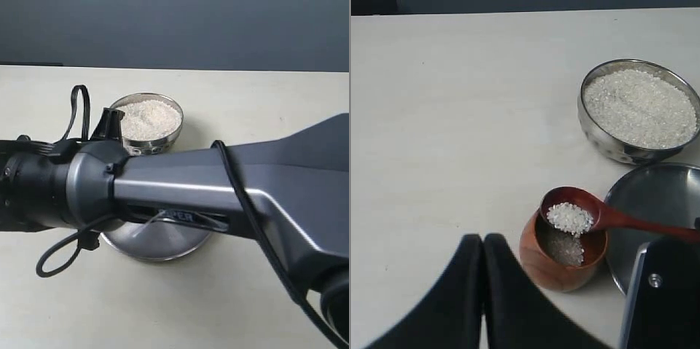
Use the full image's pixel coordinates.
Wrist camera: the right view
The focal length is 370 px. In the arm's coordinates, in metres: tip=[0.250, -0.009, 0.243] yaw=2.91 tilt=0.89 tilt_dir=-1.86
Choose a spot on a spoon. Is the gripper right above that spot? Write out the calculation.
Spoon: at (615, 218)
Where the gripper would land: (456, 340)
Error right in the picture: about 0.132 m
Error up in the picture: about 0.092 m
Picture right, in the arm's axes = (cos(yaw), sin(yaw)) = (cos(2.91), sin(2.91)) = (-0.973, 0.230)
Picture up, in the arm's axes = (-sin(yaw), cos(yaw)) = (-0.230, -0.973)
Move = error right * picture right + error up * picture up = 0.132 * (-0.973, 0.230) + 0.092 * (-0.230, -0.973) = (-0.150, -0.059) m
New position = tip + move = (0.250, -0.009) + (-0.150, -0.059) = (0.100, -0.068) m
Length of the move = sqrt((-0.150)^2 + (-0.059)^2) = 0.161 m
Lined up (within 0.02 m)? 0.161 >= 0.02, so no
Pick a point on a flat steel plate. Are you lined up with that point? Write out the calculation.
Flat steel plate: at (664, 204)
Where the gripper would land: (456, 340)
Error right in the picture: about 0.228 m
Error up in the picture: about 0.142 m
Picture right, in the arm's axes = (cos(yaw), sin(yaw)) = (cos(2.91), sin(2.91)) = (-0.973, 0.230)
Picture up, in the arm's axes = (-sin(yaw), cos(yaw)) = (-0.230, -0.973)
Move = error right * picture right + error up * picture up = 0.228 * (-0.973, 0.230) + 0.142 * (-0.230, -0.973) = (-0.255, -0.086) m
New position = tip + move = (0.250, -0.009) + (-0.255, -0.086) = (-0.005, -0.095) m
Length of the move = sqrt((-0.255)^2 + (-0.086)^2) = 0.269 m
Lined up (within 0.02 m)? 0.269 >= 0.02, so no
